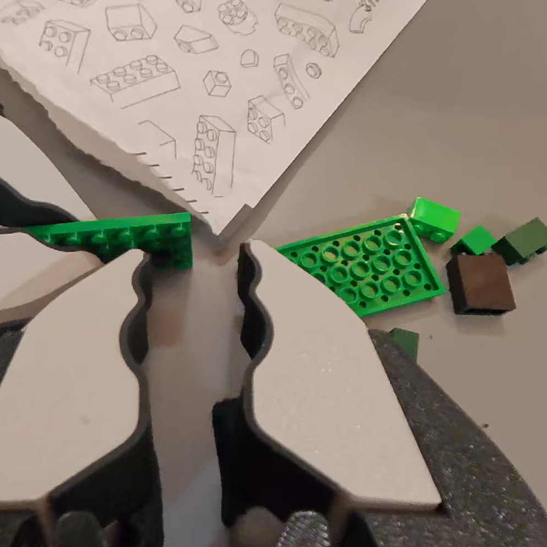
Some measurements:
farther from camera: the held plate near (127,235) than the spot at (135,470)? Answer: Yes
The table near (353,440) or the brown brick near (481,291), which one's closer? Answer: table
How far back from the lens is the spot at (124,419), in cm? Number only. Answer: 7.0
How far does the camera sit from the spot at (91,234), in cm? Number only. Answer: 12.6
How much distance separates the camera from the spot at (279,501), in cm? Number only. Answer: 7.1
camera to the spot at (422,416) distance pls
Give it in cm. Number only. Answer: 8.0
